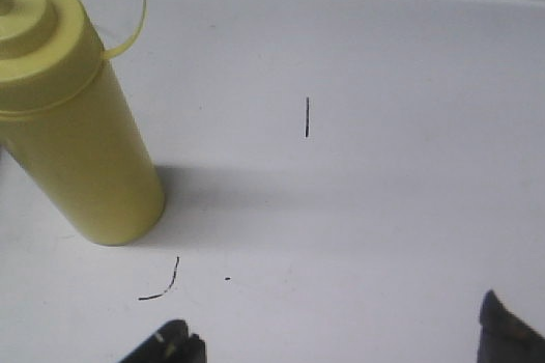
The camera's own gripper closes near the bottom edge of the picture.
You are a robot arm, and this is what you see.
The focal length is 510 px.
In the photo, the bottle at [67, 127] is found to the left of the gripper.
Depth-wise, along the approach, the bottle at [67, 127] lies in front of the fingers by 0.13 metres.
